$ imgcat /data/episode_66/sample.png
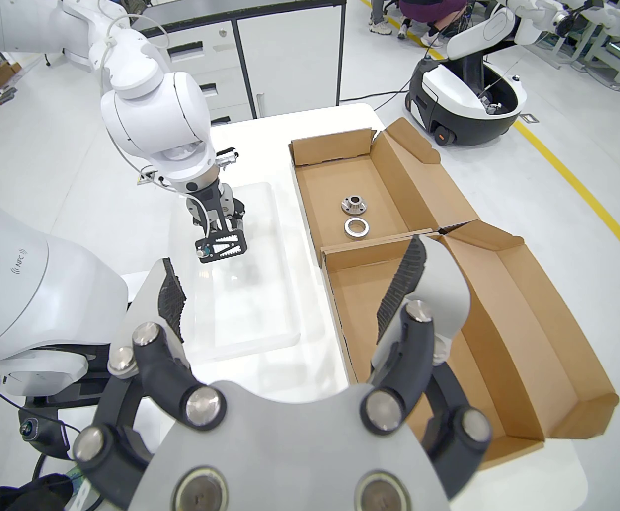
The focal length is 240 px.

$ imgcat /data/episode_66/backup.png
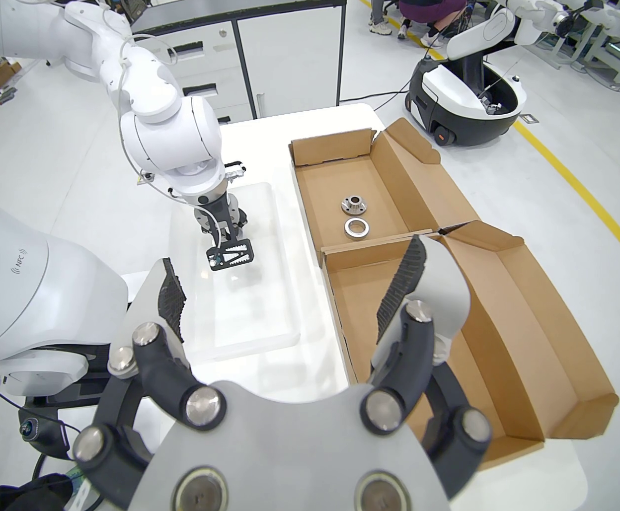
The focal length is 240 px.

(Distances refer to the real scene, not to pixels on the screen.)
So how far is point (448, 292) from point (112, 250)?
1.68 m
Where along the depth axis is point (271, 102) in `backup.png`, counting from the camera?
0.95 m
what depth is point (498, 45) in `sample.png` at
1.23 m
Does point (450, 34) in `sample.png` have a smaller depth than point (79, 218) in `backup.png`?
nope
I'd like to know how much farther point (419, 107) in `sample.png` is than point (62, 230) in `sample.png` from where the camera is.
0.29 m
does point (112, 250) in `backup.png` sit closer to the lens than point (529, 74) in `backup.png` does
yep
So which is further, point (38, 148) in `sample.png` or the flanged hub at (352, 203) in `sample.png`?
point (38, 148) in `sample.png`
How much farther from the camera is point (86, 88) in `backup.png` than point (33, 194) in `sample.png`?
0.74 m
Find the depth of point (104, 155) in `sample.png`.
1.67 m
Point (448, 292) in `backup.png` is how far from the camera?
0.08 m
